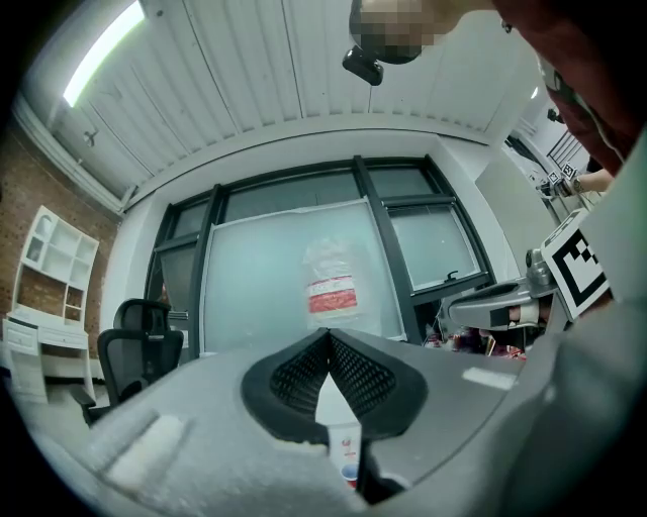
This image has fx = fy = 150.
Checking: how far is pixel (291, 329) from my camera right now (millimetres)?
about 1016 millimetres
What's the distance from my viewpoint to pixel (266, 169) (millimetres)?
about 1491 millimetres
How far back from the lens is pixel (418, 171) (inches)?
about 61.5 inches
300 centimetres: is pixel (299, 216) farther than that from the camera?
no
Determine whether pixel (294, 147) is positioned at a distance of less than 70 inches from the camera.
yes
